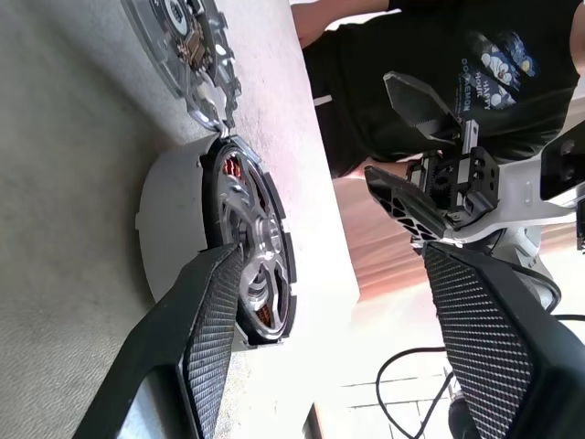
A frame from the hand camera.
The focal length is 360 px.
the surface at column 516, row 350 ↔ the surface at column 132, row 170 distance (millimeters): 132
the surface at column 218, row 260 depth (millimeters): 87
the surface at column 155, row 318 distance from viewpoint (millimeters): 66
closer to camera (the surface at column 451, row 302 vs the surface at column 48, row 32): surface at column 451, row 302
